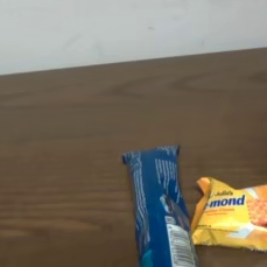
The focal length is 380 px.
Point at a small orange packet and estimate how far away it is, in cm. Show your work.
Position in the image: (241, 219)
Endpoints: (241, 247), (246, 188)
Size in the image = sqrt((246 - 241)^2 + (247 - 188)^2) = 59 px
True size ≈ 4.4 cm
Distance = focal length * true size / size in the image = 380 * 4.4 / 59 = 28.3 cm
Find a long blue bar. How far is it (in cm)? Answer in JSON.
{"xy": [166, 238], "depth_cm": 25.2}
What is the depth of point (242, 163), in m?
0.370
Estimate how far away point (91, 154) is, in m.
0.409
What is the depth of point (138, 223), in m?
0.283
